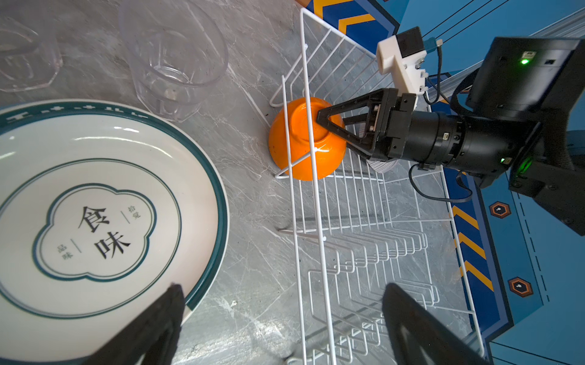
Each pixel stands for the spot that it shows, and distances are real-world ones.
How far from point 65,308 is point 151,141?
135 mm

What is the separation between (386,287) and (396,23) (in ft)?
2.103

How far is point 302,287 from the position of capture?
29.9 cm

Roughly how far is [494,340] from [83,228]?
0.958m

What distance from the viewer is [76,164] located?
169 mm

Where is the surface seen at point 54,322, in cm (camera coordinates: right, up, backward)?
(-16.2, -9.5, -14.4)

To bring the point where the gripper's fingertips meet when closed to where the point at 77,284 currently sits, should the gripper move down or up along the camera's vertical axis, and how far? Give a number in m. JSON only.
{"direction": "down", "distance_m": 0.025}

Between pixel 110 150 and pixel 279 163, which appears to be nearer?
pixel 110 150

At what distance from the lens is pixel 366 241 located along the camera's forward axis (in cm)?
39.2

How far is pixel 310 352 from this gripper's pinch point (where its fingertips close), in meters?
0.261

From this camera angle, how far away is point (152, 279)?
0.181m

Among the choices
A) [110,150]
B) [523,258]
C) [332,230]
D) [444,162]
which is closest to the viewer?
[110,150]

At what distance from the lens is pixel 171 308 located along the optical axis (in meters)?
0.080

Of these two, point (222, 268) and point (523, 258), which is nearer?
point (222, 268)

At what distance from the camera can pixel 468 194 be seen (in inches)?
26.38

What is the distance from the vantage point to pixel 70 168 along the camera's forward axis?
0.167m

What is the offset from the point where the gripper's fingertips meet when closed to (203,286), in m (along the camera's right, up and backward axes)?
(-0.076, -0.043, -0.098)

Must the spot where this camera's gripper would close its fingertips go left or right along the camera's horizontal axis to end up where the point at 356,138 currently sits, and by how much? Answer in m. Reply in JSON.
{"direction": "right", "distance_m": 0.083}

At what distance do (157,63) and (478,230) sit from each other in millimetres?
900

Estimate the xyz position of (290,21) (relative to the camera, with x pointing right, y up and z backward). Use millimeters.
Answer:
(11, 292, -404)

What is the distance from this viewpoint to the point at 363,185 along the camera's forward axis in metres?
0.423

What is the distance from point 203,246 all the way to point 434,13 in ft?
2.295

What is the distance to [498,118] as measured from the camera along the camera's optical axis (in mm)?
197

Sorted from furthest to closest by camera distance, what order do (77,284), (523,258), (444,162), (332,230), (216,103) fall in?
(523,258) → (332,230) → (216,103) → (444,162) → (77,284)

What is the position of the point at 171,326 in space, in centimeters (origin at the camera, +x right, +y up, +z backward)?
(-4.5, -5.5, -8.1)

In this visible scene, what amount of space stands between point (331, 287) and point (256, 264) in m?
0.140

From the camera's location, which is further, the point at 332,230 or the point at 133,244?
the point at 332,230
